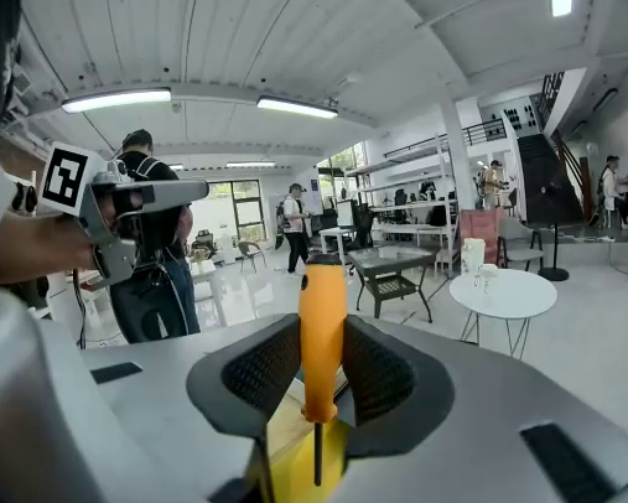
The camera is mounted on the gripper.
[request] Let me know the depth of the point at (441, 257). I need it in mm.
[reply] 2510 mm
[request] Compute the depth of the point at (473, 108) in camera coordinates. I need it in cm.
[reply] 458.1 cm
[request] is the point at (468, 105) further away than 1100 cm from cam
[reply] No
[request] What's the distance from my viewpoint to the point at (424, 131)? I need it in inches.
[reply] 245.2 in
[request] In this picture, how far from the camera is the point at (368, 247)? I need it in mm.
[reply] 3077 mm
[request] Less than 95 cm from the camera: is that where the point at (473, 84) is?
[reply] No
